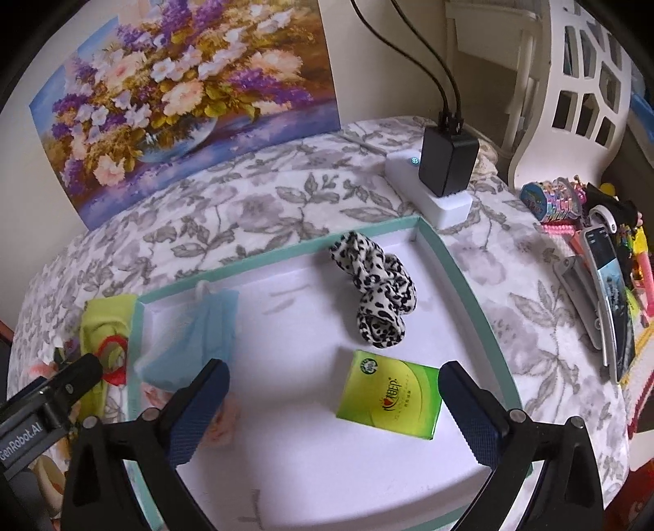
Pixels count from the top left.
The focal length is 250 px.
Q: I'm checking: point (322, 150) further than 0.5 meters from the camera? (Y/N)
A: N
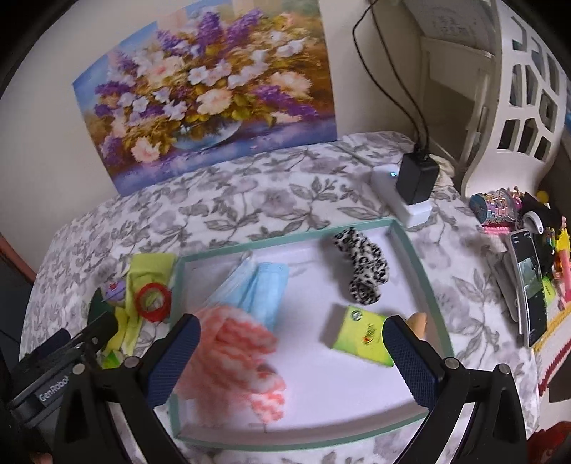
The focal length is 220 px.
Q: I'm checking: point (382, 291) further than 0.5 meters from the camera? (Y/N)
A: N
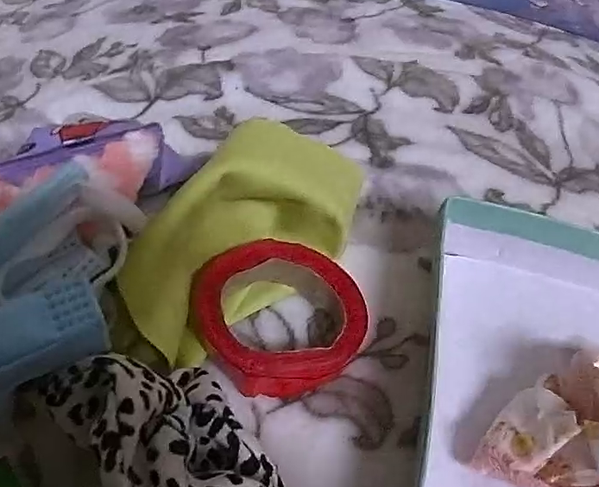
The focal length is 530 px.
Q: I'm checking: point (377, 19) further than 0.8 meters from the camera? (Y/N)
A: N
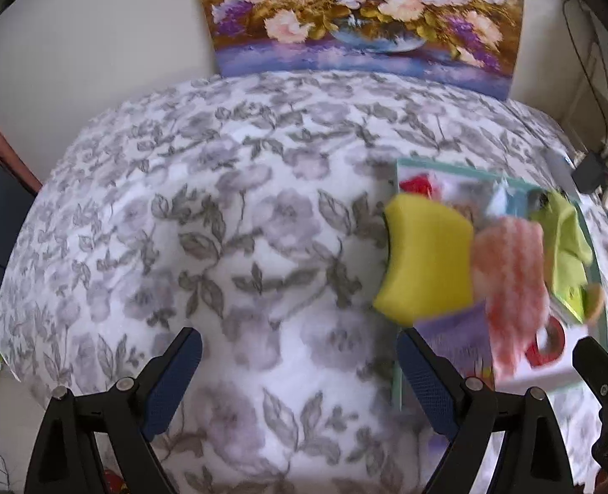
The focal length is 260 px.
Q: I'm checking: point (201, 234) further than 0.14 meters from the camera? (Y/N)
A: Y
